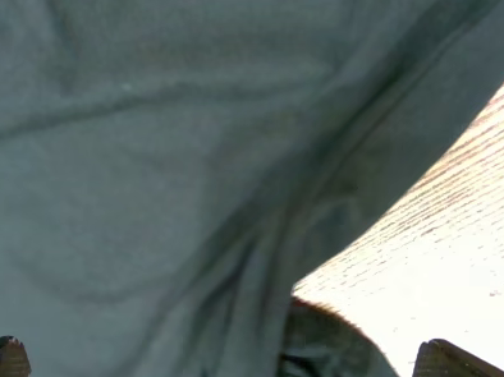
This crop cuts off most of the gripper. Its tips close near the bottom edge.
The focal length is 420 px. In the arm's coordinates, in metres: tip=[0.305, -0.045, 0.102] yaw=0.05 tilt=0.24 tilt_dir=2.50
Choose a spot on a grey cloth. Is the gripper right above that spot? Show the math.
Grey cloth: pixel (111, 147)
Where the gripper would land: (264, 217)
Error right in the picture: about -0.079 m
Error up in the picture: about 0.031 m
Picture right, in the arm's axes = (cos(yaw), sin(yaw)) = (cos(0.05), sin(0.05)) = (0.999, 0.050)
Picture up, in the arm's axes = (-sin(yaw), cos(yaw)) = (-0.050, 0.999)
Move = error right * picture right + error up * picture up = -0.079 * (0.999, 0.050) + 0.031 * (-0.050, 0.999) = (-0.080, 0.027) m
New position = tip + move = (0.305, -0.045) + (-0.080, 0.027) = (0.225, -0.018) m
Length of the move = sqrt((-0.080)^2 + 0.027^2) = 0.084 m
Lined up (within 0.02 m)? 0.084 >= 0.02, so no
